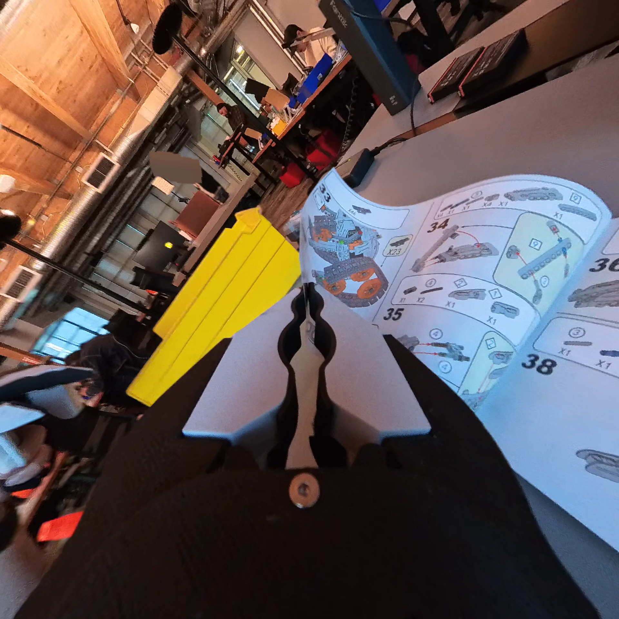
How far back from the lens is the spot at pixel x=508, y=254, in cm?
approximately 12.4cm
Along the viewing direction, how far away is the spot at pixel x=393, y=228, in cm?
approximately 19.1cm
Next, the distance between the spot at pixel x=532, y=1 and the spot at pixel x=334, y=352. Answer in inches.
approximately 18.9in
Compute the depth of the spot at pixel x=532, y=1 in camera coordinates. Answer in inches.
approximately 11.5in
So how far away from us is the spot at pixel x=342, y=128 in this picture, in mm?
approximately 3133mm
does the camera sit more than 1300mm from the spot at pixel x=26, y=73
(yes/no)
yes
